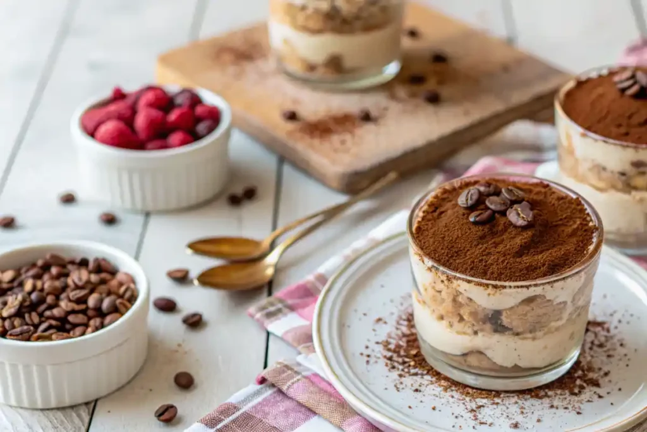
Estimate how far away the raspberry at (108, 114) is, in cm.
96.9
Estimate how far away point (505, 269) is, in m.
0.79
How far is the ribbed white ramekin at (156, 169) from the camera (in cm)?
96.0
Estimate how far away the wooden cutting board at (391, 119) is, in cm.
104.6
